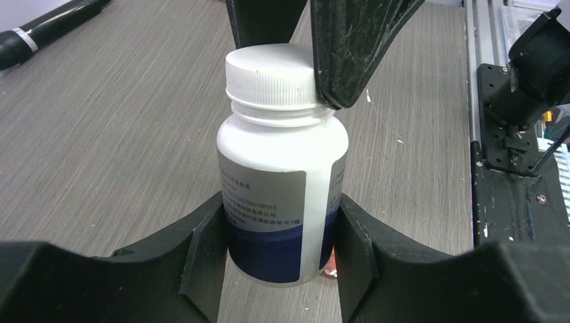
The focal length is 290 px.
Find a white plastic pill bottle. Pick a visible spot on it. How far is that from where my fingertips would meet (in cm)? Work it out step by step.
Where the fingertips would meet: pixel (278, 198), depth ~ 14.9 cm
White plastic pill bottle: pixel (281, 134), depth ~ 9.2 cm
Ahead = object depth - fingertip depth = 9.2 - 14.9 = -5.7 cm
Right of the fingertips ~ 0.2 cm
Down from the fingertips ~ -2.7 cm
Straight-line distance = sqrt(ahead**2 + right**2 + down**2) = sqrt((-5.7)**2 + 0.2**2 + (-2.7)**2) = 6.3 cm
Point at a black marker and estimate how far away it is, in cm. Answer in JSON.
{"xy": [24, 40], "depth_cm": 45.1}
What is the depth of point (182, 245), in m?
0.079
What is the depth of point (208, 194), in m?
0.363
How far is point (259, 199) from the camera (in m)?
0.099
